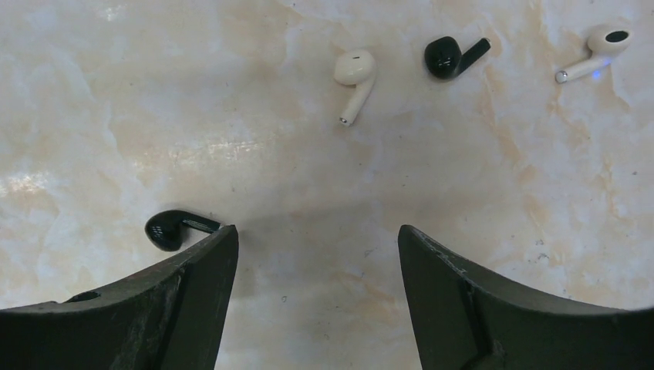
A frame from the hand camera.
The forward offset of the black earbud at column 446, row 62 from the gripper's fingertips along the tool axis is 2.1 inches.
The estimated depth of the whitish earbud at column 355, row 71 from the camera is 5.5 inches.
